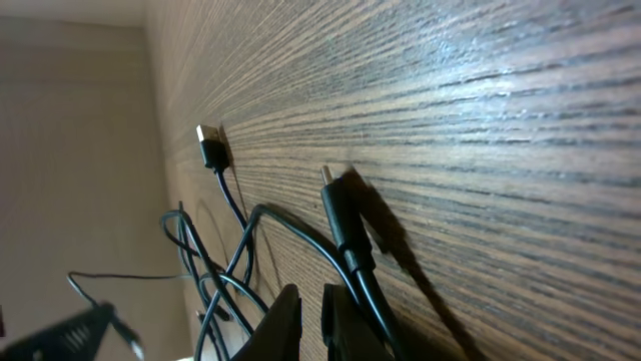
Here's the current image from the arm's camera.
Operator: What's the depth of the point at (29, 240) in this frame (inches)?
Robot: 22.7 in.
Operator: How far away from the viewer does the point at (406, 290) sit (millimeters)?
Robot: 71 mm.
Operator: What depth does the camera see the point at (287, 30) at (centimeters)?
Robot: 9.9 cm.
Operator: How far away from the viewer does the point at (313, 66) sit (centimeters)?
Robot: 8.9 cm.
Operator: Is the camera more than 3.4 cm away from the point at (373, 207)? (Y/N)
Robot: Y.
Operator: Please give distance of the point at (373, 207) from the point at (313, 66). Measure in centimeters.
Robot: 4.2 cm.
